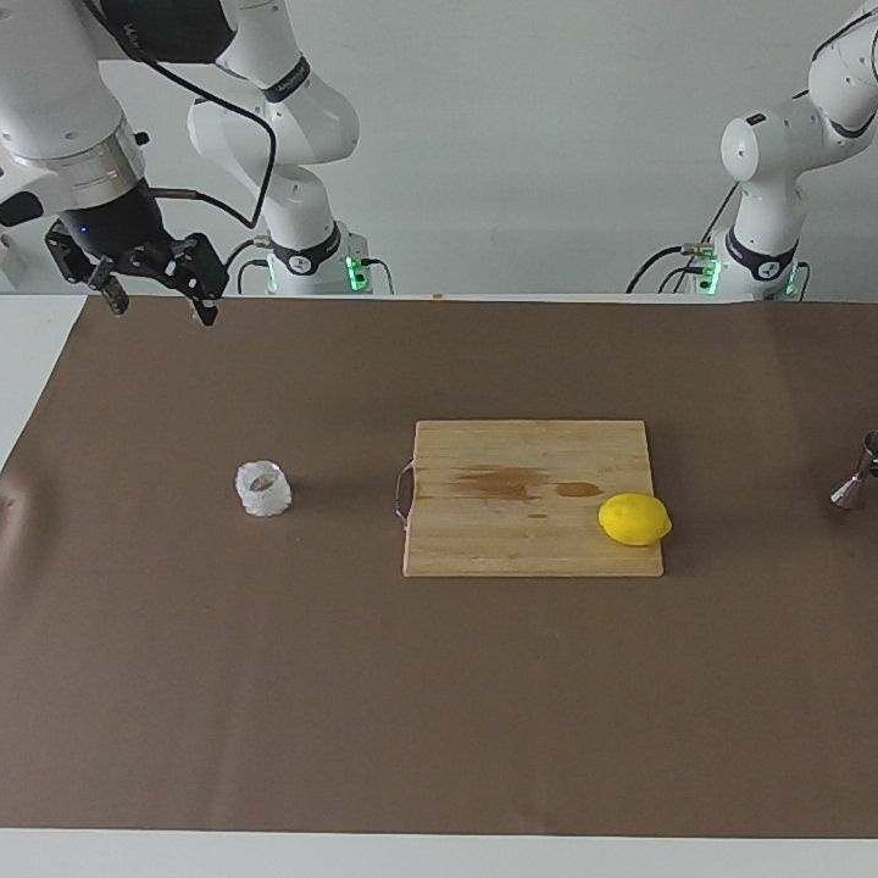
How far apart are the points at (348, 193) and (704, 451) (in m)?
1.18
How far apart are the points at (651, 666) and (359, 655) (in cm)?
34.9
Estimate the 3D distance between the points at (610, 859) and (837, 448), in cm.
63.2
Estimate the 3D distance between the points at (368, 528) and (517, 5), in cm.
109.8
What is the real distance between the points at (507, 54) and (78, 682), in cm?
136.4
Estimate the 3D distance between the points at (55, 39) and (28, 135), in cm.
7.2
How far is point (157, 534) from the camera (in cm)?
98.4
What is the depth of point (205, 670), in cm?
88.0
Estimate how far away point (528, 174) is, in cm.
177.5
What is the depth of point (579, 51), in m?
1.54
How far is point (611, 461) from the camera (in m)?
1.04
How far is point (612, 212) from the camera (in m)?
1.86
